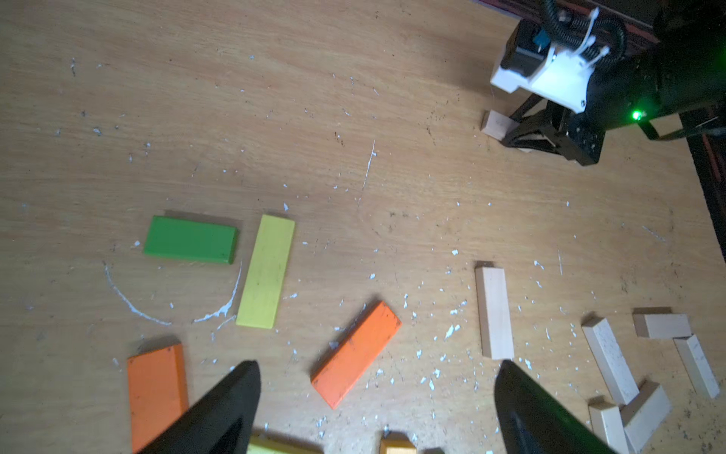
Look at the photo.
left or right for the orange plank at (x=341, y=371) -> left
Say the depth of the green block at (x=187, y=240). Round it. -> about 0.21 metres
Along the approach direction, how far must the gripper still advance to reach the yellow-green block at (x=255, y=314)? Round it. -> about 0.09 metres
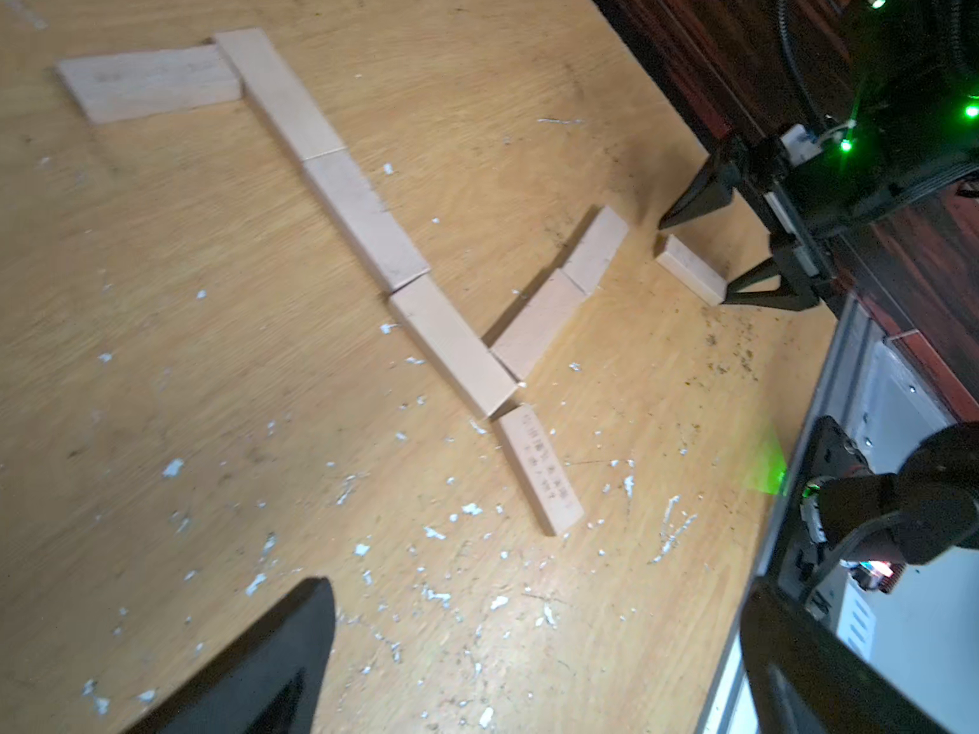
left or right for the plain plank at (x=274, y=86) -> left
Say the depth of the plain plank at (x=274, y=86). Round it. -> about 0.26 metres
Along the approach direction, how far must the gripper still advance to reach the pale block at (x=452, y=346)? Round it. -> about 0.18 metres
